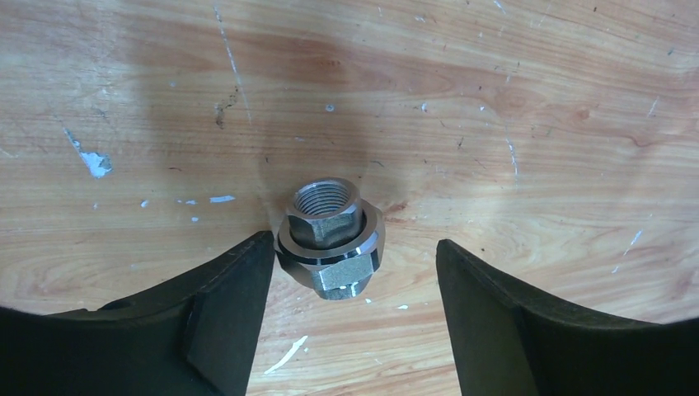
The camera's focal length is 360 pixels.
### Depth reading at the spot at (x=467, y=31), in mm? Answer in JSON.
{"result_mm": 135}

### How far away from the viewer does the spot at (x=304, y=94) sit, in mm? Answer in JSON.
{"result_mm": 127}

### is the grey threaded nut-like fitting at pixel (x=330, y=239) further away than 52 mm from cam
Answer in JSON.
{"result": true}

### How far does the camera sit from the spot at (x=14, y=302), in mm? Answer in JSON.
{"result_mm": 130}

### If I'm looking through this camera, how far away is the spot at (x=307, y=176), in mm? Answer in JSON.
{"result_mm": 144}

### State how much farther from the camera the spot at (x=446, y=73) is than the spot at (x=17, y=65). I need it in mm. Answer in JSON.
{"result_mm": 44}

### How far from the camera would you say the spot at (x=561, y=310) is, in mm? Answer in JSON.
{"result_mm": 76}

